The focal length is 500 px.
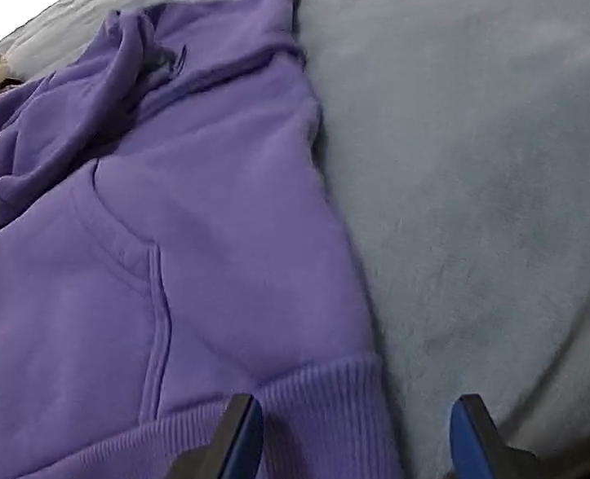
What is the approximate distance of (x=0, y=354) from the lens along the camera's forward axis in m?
0.199

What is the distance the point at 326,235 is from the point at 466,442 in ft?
0.301

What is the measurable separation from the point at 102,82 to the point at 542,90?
316 mm

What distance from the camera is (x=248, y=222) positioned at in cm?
19.0

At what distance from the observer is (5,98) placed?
462 mm

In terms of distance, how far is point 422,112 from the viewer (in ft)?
0.763

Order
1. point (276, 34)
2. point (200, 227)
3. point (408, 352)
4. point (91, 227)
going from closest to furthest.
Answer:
point (408, 352) < point (200, 227) < point (91, 227) < point (276, 34)

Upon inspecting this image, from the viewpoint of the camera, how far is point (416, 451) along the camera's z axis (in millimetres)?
122

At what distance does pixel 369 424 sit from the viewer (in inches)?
4.85

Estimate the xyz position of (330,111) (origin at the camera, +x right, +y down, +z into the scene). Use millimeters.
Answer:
(19, -73, 276)

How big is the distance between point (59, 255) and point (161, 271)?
0.080m

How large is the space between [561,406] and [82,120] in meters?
0.359

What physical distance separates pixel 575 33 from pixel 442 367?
0.737 feet

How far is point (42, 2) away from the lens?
123.7cm

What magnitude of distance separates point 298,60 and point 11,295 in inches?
9.41

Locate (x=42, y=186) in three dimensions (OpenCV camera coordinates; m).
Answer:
(-0.190, -0.042, 0.339)

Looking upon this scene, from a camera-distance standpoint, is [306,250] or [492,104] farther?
[492,104]

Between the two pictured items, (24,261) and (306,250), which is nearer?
(306,250)

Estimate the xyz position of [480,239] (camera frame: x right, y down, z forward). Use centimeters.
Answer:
(5.8, -0.1, 15.0)

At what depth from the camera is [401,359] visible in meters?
0.137

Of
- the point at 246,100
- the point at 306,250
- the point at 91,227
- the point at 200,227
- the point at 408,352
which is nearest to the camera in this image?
the point at 408,352

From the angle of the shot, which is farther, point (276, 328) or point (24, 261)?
point (24, 261)

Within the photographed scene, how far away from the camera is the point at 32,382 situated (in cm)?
18.0
